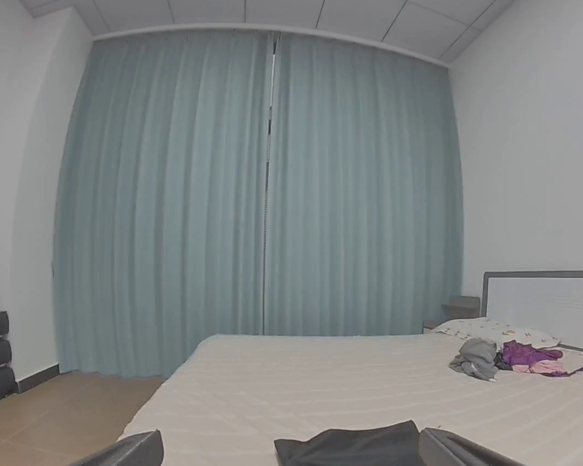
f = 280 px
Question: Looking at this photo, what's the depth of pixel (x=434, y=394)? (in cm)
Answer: 71.0 cm from the camera.

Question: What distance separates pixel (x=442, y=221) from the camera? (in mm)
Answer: It's 2227 mm away.

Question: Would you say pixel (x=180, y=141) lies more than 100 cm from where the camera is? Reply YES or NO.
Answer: YES

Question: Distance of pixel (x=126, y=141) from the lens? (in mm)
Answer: About 2018 mm.

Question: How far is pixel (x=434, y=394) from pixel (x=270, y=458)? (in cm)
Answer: ~57.8 cm

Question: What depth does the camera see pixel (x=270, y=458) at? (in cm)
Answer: 40.6 cm.

